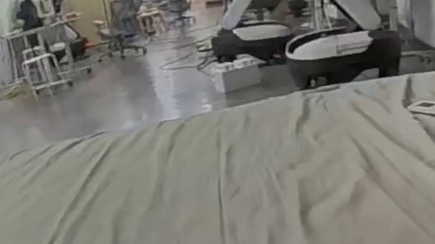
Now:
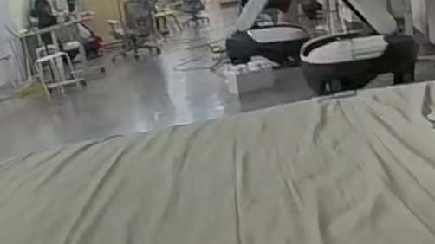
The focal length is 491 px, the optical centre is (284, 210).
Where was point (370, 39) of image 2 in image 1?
[355, 35]
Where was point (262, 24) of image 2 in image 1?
[248, 22]
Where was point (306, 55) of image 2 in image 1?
[291, 52]
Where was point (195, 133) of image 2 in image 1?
[180, 128]
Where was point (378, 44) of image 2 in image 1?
[362, 40]
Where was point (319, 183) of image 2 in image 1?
[300, 173]
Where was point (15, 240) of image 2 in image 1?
[4, 234]
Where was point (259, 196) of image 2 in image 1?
[242, 187]
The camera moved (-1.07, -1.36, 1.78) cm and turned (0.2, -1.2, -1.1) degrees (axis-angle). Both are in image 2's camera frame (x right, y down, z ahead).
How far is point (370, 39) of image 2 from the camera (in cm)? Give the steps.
In image 1: (355, 35)
Lens distortion: too large to triangulate
Depth by eye ≈ 292.3 cm
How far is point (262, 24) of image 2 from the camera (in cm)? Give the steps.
In image 1: (248, 22)
Lens distortion: too large to triangulate
Depth by eye ≈ 420.8 cm
